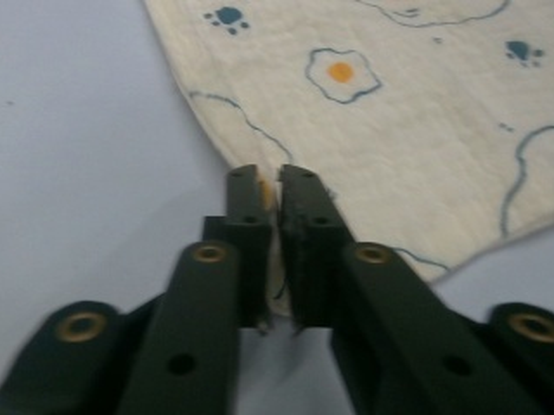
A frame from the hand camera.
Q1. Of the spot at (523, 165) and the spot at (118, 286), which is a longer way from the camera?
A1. The spot at (523, 165)

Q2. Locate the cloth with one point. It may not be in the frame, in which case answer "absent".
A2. (412, 111)

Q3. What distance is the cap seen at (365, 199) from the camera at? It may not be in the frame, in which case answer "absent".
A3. absent

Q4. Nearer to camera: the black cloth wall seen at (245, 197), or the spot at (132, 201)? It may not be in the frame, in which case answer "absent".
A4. absent

